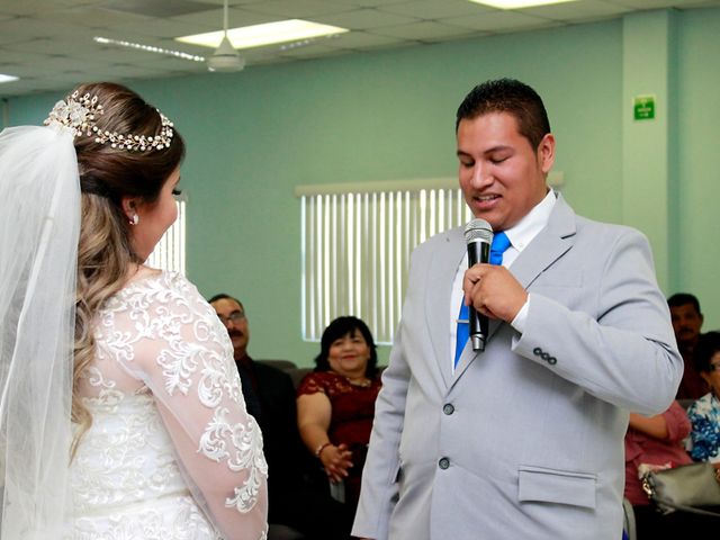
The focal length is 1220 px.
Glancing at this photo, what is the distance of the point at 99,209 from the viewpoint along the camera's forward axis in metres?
2.10

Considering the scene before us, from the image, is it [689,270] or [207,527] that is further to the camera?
[689,270]

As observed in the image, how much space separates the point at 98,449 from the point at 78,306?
0.25m

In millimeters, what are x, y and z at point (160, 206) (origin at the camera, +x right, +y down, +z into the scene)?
(-353, -112, 2150)

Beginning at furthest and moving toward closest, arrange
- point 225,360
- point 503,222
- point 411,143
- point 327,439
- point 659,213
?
point 411,143
point 659,213
point 327,439
point 503,222
point 225,360

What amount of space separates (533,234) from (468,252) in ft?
0.62

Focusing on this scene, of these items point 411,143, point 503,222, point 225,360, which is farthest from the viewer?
point 411,143

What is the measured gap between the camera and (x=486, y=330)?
8.35 feet

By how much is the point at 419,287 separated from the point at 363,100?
8.09 m

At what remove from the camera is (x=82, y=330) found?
6.81 feet

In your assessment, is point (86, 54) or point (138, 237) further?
point (86, 54)

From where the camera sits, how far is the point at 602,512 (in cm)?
249

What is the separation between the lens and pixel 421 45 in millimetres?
10297

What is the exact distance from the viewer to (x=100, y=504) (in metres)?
2.12

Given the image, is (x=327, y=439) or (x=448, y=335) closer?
(x=448, y=335)

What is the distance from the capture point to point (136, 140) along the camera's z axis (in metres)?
2.09

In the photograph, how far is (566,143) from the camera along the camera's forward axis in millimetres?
9484

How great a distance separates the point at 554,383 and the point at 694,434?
3.36 metres

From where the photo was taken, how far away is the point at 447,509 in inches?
100.0

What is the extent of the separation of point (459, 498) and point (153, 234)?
873 millimetres

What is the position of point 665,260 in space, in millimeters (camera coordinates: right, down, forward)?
(2220, -69, 8844)

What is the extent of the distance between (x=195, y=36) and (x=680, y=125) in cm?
396

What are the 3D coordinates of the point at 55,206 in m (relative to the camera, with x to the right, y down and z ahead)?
(-0.51, -0.11, 2.05)
